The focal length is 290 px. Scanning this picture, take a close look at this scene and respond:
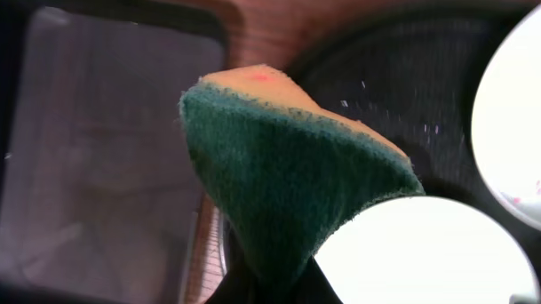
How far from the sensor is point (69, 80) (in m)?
0.245

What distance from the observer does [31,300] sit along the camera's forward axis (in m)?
0.254

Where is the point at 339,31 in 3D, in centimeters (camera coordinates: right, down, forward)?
(5.5, -9.6, 22.8)

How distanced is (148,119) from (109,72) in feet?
0.169

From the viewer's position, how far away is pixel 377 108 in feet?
0.775

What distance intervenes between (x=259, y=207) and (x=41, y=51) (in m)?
0.281

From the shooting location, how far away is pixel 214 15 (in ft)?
0.785

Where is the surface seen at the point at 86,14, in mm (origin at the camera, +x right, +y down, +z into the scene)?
(-153, -115, 241)

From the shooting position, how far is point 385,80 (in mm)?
235

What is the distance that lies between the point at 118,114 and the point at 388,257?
257 millimetres

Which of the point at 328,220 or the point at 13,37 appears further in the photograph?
the point at 13,37

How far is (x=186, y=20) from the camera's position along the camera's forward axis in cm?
24.0

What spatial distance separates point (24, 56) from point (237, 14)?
184 millimetres

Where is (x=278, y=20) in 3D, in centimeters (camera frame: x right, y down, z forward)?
(0.7, -10.9, 24.0)

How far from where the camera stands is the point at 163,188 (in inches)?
9.70

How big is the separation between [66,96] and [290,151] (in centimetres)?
26.1

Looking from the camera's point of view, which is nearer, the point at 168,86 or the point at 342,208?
the point at 342,208

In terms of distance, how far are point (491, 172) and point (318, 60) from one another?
0.166m

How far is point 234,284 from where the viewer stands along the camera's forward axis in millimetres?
69

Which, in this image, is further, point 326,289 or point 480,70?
point 480,70

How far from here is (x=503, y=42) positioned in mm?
209
